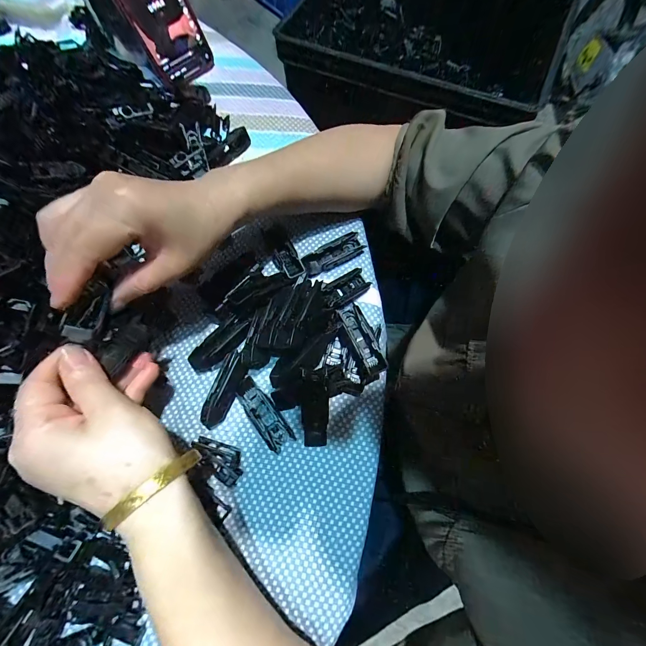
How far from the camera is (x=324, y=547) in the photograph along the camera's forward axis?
0.24m

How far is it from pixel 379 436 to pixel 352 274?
0.491 feet

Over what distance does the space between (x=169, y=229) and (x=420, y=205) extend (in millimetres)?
216

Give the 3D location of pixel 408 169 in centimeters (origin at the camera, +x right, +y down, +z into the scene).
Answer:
(7.9, -14.3, 28.0)

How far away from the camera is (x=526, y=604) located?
0.509 feet

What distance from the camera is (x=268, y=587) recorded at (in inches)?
8.98

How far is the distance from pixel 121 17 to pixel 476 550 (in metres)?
0.60

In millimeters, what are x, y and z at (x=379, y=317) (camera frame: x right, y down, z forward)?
(56, -6, 296)

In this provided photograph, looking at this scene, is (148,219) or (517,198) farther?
(517,198)

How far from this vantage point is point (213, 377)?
275 millimetres

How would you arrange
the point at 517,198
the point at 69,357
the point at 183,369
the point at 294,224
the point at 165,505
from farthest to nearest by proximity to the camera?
1. the point at 294,224
2. the point at 183,369
3. the point at 517,198
4. the point at 69,357
5. the point at 165,505

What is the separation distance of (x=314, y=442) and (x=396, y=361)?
0.31 metres

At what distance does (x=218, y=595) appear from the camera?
0.16 metres

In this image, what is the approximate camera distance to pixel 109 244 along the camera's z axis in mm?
172

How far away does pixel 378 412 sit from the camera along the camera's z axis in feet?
0.88

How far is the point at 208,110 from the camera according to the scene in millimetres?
356

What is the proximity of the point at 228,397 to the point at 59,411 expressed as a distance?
0.368 feet

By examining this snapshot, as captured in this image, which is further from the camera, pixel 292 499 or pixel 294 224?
pixel 294 224

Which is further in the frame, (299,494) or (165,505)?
(299,494)

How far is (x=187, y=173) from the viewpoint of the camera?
0.32 meters

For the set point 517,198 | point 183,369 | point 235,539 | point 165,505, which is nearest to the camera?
point 165,505

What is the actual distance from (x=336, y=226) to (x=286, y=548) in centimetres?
29.6

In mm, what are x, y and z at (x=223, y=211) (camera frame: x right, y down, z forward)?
(-72, -81, 218)
